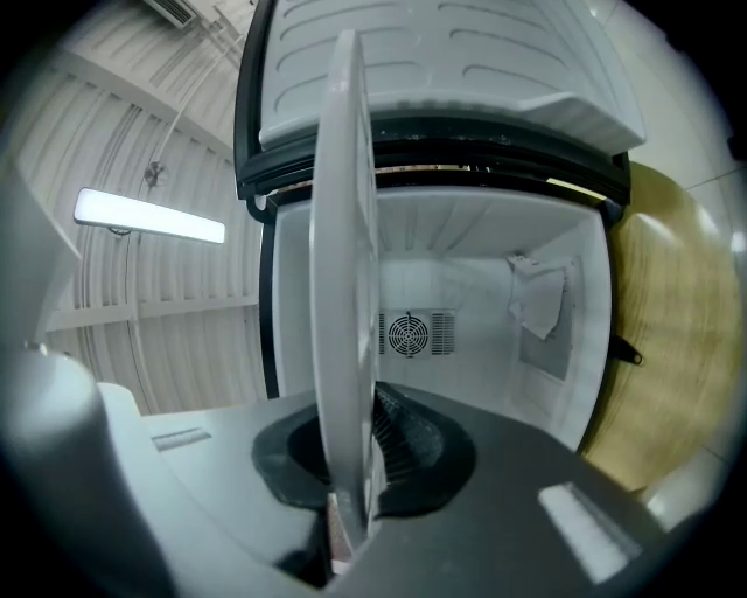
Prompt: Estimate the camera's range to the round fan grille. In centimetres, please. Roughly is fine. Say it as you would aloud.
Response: Twenty-five centimetres.

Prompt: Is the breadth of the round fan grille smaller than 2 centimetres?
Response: No.

